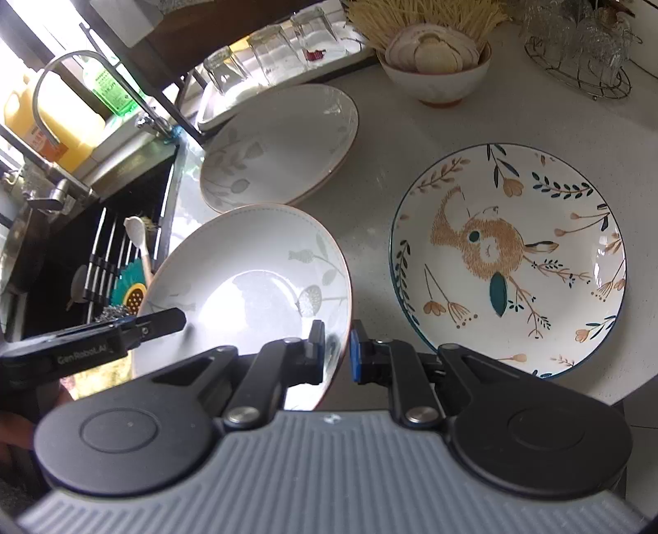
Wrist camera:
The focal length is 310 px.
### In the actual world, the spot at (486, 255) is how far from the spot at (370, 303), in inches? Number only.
3.8

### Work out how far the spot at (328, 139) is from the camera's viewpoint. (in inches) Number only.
12.3

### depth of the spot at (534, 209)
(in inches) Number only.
8.2

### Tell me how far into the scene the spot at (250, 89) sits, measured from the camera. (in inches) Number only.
15.6

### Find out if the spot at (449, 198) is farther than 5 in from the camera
yes

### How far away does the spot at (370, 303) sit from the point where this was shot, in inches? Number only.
9.1

